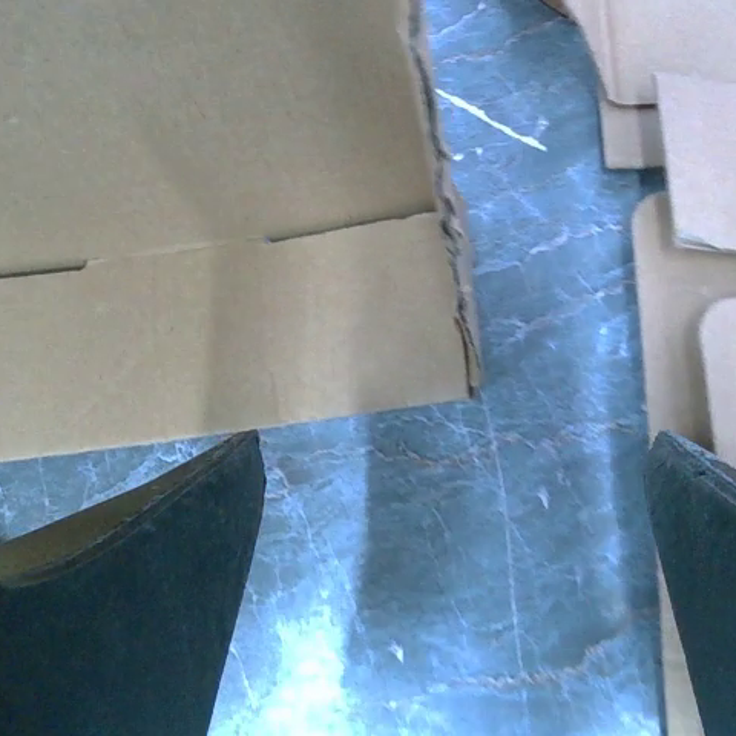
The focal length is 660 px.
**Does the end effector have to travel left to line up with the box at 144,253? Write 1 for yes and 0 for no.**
1

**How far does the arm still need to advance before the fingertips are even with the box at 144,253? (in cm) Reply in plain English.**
Close to 7.6 cm.

